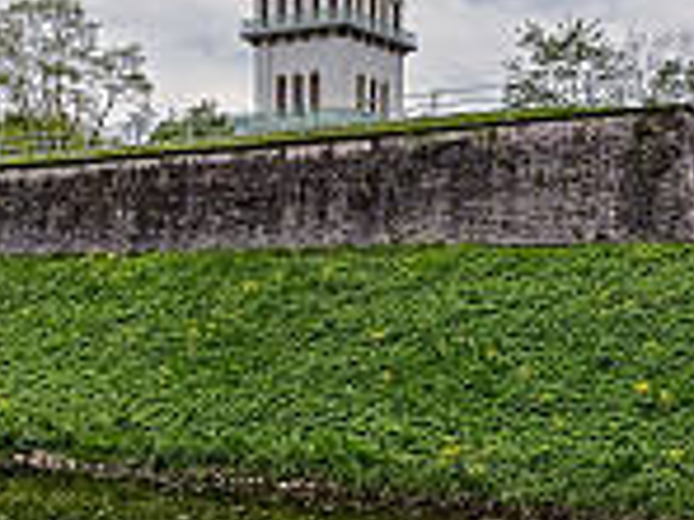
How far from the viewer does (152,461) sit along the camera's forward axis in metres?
17.5

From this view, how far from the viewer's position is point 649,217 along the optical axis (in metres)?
22.9

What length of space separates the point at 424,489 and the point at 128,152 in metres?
19.4

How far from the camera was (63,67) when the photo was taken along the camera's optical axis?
2176 inches

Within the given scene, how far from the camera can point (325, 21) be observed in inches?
1823

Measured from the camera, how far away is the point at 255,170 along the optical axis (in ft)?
95.5

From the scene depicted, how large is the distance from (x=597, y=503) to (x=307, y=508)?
3.88m

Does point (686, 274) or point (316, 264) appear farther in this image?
point (316, 264)

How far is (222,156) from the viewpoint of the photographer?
30.0 metres

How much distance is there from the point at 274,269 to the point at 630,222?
26.1 ft

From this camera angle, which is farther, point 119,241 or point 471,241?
point 119,241

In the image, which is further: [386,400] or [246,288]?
[246,288]

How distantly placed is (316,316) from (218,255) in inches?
264

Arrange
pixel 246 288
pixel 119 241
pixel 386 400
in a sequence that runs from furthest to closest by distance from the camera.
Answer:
pixel 119 241 → pixel 246 288 → pixel 386 400

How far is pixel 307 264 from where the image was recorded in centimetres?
2537

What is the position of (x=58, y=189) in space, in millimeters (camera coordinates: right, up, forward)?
(-7580, 1895, 32903)

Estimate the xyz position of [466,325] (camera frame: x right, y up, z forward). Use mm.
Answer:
(2237, -1172, 19754)

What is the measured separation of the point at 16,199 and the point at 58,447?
16.1m

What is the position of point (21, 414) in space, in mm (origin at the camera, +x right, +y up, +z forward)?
(-5302, -2656, 20253)

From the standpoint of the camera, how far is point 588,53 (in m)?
47.1

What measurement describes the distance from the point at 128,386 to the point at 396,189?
339 inches

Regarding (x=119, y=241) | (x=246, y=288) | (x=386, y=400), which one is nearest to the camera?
(x=386, y=400)

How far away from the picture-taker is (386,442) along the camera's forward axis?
16181 millimetres
